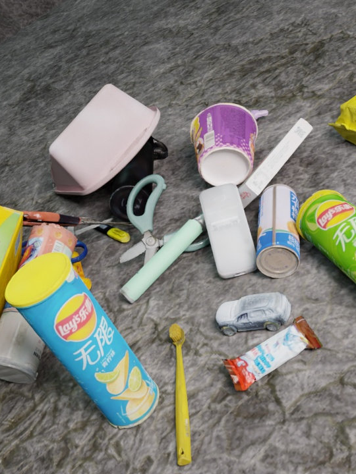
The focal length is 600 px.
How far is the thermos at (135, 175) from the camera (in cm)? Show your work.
Opposite edges: (153, 137), (119, 218)
Physical size parallel to the image plane ≈ 15.5 cm
Apparent size = √((153 − 119)² + (218 − 137)²) = 88 px
Depth = focal length × physical size / apparent size = 600 × 15.5 / 88 = 105.7 cm
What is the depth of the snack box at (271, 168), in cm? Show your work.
Opposite edges: (309, 123), (241, 200)
Physical size parallel to the image plane ≈ 15.1 cm
Apparent size = √((309 − 241)² + (200 − 123)²) = 103 px
Depth = focal length × physical size / apparent size = 600 × 15.1 / 103 = 88.0 cm
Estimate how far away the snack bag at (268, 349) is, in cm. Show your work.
Opposite edges: (230, 377), (313, 330)
Physical size parallel to the image plane ≈ 10.2 cm
Apparent size = √((313 − 230)² + (377 − 330)²) = 95 px
Depth = focal length × physical size / apparent size = 600 × 10.2 / 95 = 64.4 cm
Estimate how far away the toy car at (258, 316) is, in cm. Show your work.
Opposite edges: (215, 317), (291, 309)
Physical size parallel to the image plane ≈ 8.9 cm
Apparent size = √((291 − 215)² + (317 − 309)²) = 76 px
Depth = focal length × physical size / apparent size = 600 × 8.9 / 76 = 70.3 cm
